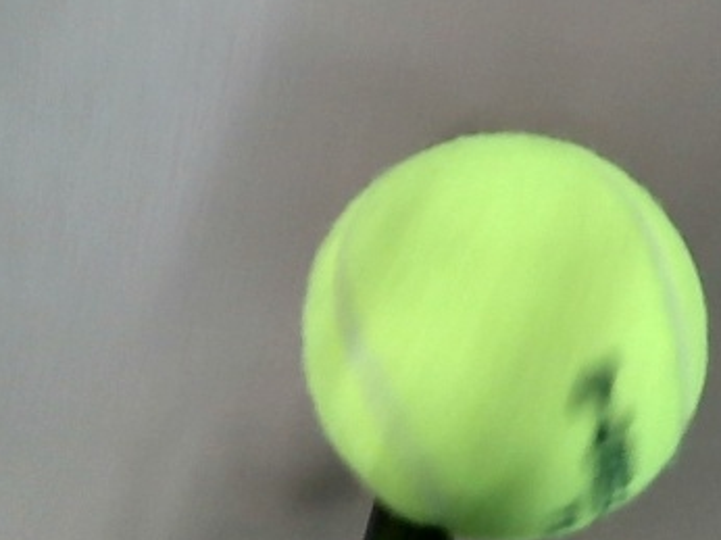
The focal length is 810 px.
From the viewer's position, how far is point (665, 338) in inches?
5.24

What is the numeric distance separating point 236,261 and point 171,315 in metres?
0.019

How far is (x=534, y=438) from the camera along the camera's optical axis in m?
0.134

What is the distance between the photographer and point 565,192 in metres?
0.135

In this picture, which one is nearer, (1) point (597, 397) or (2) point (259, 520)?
(1) point (597, 397)

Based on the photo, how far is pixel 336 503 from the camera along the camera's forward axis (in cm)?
20.2

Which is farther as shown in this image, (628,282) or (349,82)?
(349,82)

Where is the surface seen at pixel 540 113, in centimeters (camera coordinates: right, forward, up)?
(4.0, 17.3, 3.4)

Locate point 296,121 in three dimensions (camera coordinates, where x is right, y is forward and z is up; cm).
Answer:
(-1.3, 17.7, 3.2)

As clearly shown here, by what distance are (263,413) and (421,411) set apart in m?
0.070

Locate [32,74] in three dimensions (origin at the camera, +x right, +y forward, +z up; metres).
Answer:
(-0.068, 0.176, 0.041)

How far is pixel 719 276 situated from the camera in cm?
18.0

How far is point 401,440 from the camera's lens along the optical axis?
138 mm

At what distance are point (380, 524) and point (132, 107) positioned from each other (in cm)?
10.0

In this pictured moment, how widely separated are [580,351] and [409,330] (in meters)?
0.028

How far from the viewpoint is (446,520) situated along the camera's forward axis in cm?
14.1

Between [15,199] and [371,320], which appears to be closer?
[371,320]

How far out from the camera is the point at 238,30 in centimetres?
17.2

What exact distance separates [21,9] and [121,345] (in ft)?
0.245

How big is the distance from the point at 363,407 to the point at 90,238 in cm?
8.0

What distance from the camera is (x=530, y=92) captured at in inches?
6.78
